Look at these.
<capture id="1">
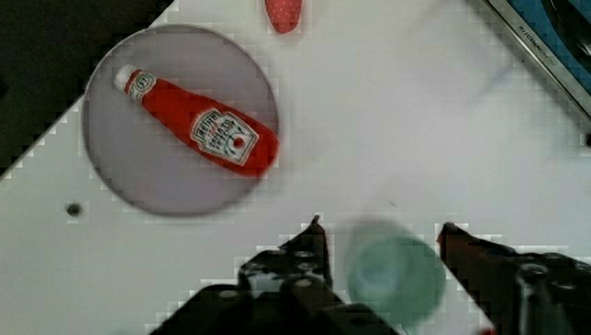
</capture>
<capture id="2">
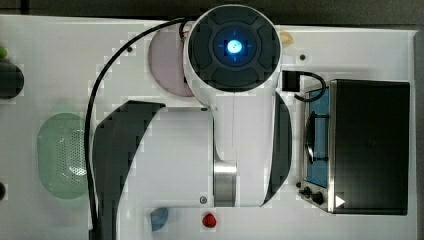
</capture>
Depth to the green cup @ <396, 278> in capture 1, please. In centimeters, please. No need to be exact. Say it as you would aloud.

fifty-seven centimetres

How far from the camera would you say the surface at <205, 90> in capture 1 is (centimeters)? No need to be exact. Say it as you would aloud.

fifty-three centimetres

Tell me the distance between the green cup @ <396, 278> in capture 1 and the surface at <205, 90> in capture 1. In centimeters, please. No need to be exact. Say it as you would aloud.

thirty-four centimetres

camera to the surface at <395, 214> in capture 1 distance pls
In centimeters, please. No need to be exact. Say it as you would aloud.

fifty-seven centimetres

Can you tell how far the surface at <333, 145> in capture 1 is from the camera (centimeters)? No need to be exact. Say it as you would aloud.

fifty-seven centimetres

